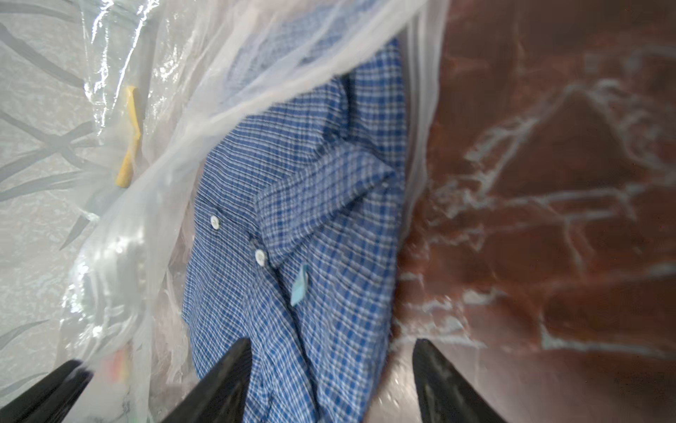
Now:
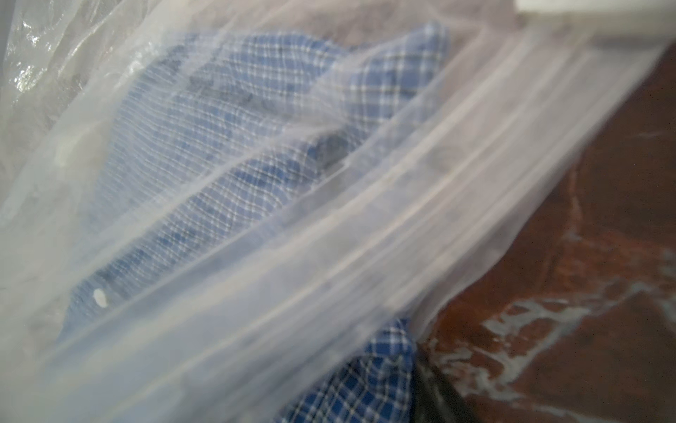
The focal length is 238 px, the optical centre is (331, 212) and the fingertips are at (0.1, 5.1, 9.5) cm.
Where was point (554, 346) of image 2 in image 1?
[515, 154]
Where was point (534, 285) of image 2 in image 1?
[497, 115]
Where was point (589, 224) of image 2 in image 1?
[530, 57]
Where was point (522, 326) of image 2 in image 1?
[490, 148]
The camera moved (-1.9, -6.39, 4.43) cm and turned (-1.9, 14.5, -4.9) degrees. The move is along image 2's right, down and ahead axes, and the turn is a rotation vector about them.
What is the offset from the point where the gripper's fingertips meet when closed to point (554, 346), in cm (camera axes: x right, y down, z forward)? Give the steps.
Match in image 1: (515, 154)
Lens distortion: small
Without the rotation = (515, 154) rotated by (1.9, -14.5, 4.9) degrees = (438, 166)
Disparity in y = 166 - 346 = -180 px
Pixels from centre = 166 - 212 = -46 px
Depth = (focal length * move down - pixels from centre * move ahead) / disparity = (238 * (-6.39) - (-46) * 4.43) / (-180) = (-1520.82 - (-203.78)) / (-180) = -1317.04 / (-180) = 7.3 cm
Right of the camera ≈ 6.9 cm
Down from the camera ≈ 3.9 cm
From the fingertips = (right, down, depth) - fingertips = (6.9, 3.9, 7.3) - (0.1, 5.1, 9.5) = (6.8, -1.2, -2.2) cm
Between the fingers? no
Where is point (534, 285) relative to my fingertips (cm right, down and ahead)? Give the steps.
Match in image 1: (497, 115)
Lens distortion: small, but non-square pixels can throw off triangulation
Depth by eye ≈ 8.1 cm
Right of the camera ≈ 7.0 cm
Down from the camera ≈ 2.3 cm
From the fingertips = (right, down, depth) - fingertips = (7.0, 2.3, 8.1) - (0.1, 5.1, 9.5) = (6.9, -2.8, -1.4) cm
Between the fingers? no
